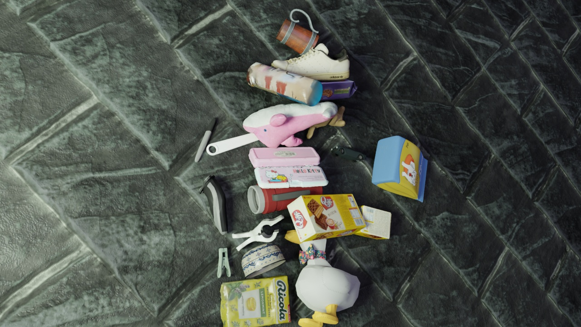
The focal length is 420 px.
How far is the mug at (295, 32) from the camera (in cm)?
128.2
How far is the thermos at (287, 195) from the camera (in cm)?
114.5
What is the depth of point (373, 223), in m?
1.238
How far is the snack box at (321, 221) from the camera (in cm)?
115.4
